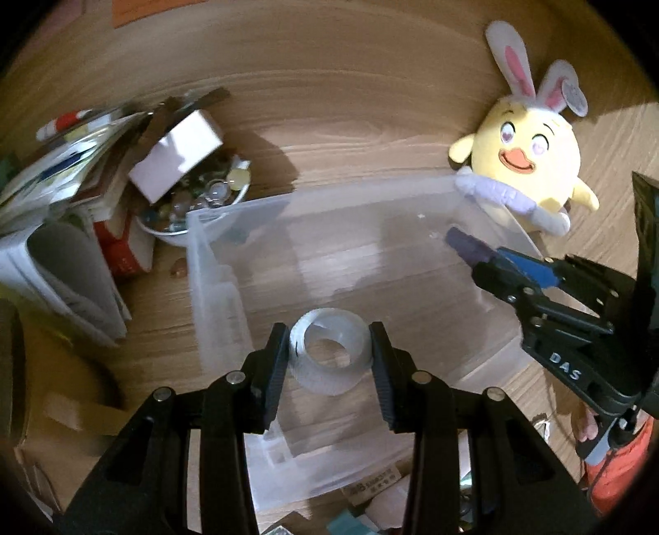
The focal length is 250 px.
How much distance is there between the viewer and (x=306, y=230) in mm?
190

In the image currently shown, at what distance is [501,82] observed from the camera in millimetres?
220

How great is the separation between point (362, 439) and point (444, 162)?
36.8cm

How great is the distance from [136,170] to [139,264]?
3.04 inches

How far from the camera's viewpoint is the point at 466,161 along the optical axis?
30.8cm

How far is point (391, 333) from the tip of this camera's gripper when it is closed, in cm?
8.3

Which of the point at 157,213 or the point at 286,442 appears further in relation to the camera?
the point at 157,213

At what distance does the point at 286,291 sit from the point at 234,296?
0.04 meters

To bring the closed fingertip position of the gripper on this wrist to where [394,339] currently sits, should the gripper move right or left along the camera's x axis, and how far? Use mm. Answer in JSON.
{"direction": "right", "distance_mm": 52}

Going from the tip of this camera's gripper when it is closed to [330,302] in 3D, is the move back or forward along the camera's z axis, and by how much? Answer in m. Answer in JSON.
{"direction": "forward", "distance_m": 0.074}

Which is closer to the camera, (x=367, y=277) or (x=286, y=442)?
(x=286, y=442)

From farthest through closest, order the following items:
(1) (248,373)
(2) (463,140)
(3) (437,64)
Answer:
(2) (463,140), (3) (437,64), (1) (248,373)

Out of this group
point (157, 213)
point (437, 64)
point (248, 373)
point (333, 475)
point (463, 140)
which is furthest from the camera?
point (463, 140)

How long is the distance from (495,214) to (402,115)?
0.16m

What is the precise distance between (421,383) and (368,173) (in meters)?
0.29

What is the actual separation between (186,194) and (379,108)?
21.7cm

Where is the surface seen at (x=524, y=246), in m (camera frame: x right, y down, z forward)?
(0.177, -0.018, 0.179)

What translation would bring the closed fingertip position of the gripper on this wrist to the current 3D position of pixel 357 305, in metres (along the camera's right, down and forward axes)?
(0.023, -0.002, 0.074)

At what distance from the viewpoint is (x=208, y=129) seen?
0.14 meters

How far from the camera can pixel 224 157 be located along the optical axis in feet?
0.65

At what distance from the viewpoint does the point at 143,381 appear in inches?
5.64

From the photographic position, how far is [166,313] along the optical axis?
0.585 ft

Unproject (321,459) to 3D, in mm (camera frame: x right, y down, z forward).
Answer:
(-5, 131, 135)

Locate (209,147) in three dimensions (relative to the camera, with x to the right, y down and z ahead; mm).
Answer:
(-85, -85, 151)

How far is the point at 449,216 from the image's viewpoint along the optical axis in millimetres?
256

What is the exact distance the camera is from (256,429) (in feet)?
0.20

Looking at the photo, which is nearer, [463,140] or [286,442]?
[286,442]
